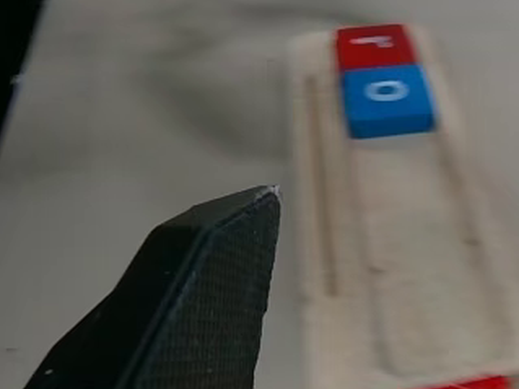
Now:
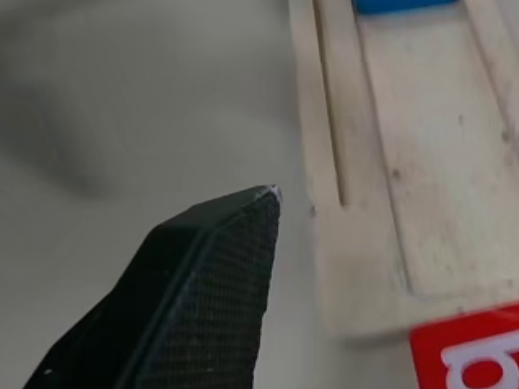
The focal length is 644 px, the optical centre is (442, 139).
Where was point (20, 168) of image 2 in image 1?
[50, 256]
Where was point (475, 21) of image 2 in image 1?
[449, 147]
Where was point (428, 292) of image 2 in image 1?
[401, 370]
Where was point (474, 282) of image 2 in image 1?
[440, 363]
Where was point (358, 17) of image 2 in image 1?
[351, 139]
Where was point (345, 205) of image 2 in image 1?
[334, 296]
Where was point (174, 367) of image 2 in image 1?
on the gripper
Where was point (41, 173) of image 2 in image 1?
[69, 261]
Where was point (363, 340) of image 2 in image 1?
out of view
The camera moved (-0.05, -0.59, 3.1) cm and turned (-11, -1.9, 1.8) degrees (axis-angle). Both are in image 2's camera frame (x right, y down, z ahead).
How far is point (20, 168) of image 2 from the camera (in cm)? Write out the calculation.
In image 1: (50, 256)
Lens distortion: too large to triangulate
Depth by eye: about 15.8 cm
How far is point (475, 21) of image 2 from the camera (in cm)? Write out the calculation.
In image 1: (449, 147)
Lens distortion: small
Without the rotation = (449, 147) rotated by (11, 1.9, -1.8) degrees = (469, 21)
Parallax in x = 469 - 475 = -6 px, too small to triangulate
Depth by eye: about 18.6 cm
